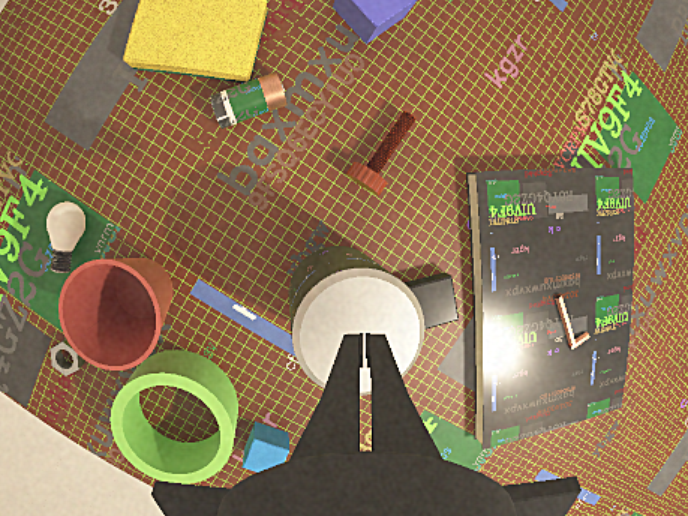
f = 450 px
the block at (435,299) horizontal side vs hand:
right
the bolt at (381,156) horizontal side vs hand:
right
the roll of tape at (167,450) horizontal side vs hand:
left
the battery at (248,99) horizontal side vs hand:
left
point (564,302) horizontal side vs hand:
right
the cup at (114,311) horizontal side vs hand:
left
